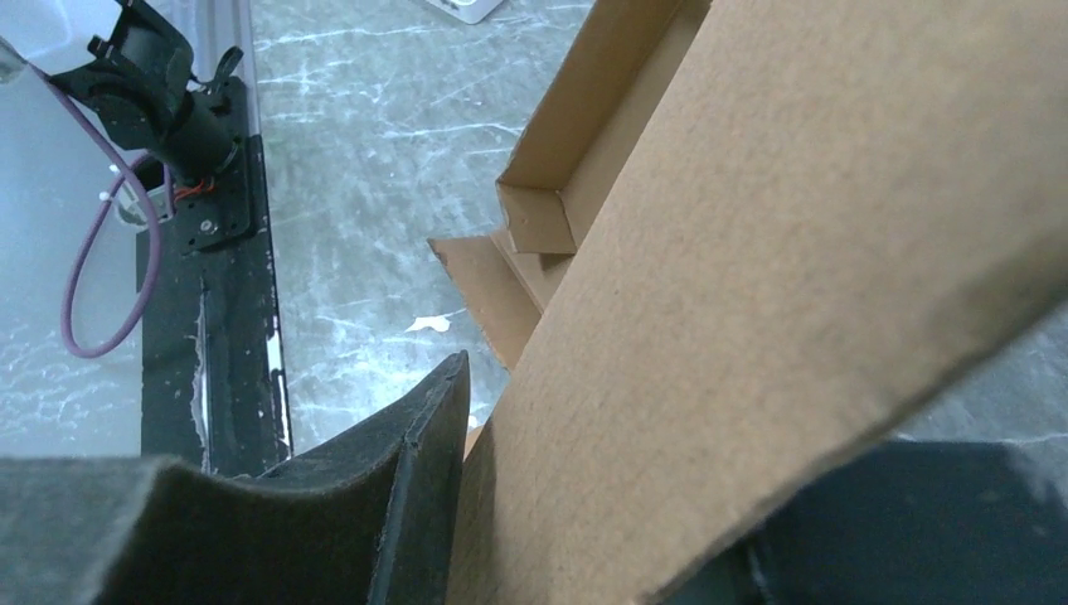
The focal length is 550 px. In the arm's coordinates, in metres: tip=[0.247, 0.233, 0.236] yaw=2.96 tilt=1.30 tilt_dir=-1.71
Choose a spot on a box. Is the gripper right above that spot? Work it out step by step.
Box: at (821, 257)
Spot straight below the gripper: (594, 471)
Gap right in the picture: about 0.048 m
Gap up in the picture: about -0.020 m, after correcting for the viewing angle (in raw pixels, the point is above the landing spot)
Picture right, in the arm's axes = (cos(yaw), sin(yaw)) = (cos(2.96), sin(2.96)) = (-0.984, 0.181)
Picture up, in the arm's axes = (-sin(yaw), cos(yaw)) = (-0.181, -0.984)
Move = gap right * picture right + gap up * picture up = 0.048 * (-0.984, 0.181) + (-0.020) * (-0.181, -0.984) = (-0.044, 0.028) m
Target = tip + move = (0.247, 0.233) + (-0.044, 0.028) = (0.203, 0.261) m
Length of the move = sqrt((-0.044)^2 + 0.028^2) = 0.052 m
Lined up (within 0.02 m)? 0.052 >= 0.02, so no
